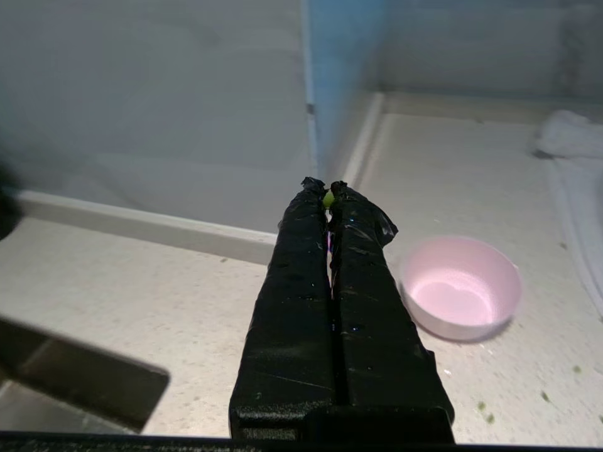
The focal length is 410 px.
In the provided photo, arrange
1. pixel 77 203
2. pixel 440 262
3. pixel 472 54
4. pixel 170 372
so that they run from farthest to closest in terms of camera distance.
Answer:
pixel 472 54 → pixel 77 203 → pixel 440 262 → pixel 170 372

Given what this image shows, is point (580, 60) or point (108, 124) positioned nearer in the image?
point (108, 124)

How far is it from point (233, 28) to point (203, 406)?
35.0 cm

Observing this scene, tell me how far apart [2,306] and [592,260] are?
0.740 m

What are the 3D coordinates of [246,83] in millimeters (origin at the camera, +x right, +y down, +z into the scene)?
(-51, -130, 374)

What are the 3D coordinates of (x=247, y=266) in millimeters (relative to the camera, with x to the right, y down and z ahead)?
(-71, 52, 523)

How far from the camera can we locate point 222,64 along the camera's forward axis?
369 mm

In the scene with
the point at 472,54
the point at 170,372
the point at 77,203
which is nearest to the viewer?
the point at 170,372

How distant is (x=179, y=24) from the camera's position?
356 mm

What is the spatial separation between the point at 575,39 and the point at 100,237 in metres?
0.773

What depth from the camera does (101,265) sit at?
55.1cm

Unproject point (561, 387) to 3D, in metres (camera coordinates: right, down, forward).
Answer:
(0.242, 0.152, 0.390)

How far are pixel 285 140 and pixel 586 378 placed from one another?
366mm

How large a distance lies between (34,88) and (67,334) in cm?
29.5

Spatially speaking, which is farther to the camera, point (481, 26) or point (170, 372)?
point (481, 26)

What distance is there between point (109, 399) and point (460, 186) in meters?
0.562

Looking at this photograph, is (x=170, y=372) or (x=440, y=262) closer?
(x=170, y=372)

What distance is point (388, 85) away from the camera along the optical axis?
0.773m

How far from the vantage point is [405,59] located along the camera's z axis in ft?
2.405

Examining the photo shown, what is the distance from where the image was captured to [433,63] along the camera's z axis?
2.375 feet

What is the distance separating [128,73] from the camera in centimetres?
40.9

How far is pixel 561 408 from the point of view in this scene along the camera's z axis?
37.5 cm

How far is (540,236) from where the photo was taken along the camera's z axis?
528 mm
